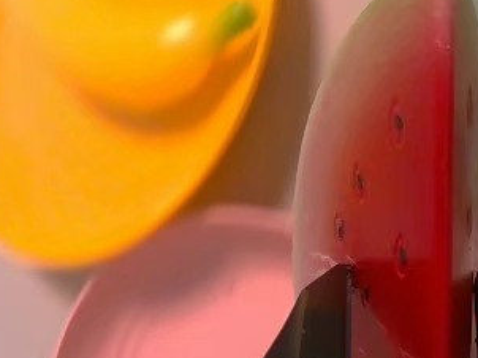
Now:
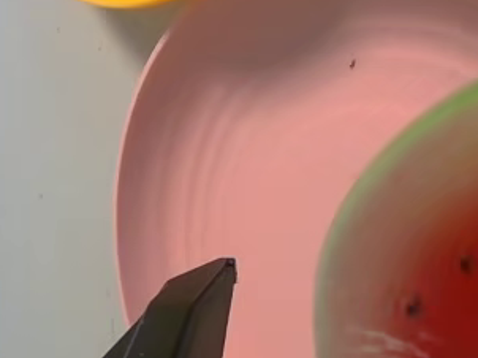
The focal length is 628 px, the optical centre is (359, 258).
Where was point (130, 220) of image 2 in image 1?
out of view
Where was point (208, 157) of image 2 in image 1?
out of view
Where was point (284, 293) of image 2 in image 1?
out of view
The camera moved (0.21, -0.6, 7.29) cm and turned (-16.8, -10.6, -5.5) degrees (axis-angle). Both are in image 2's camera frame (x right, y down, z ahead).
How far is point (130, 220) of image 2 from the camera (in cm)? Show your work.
Same point in image 1: out of view, so can't triangulate
Depth by eye ≈ 22.4 cm
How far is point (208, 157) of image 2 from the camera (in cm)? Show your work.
Same point in image 1: out of view, so can't triangulate
Depth by eye ≈ 20.2 cm
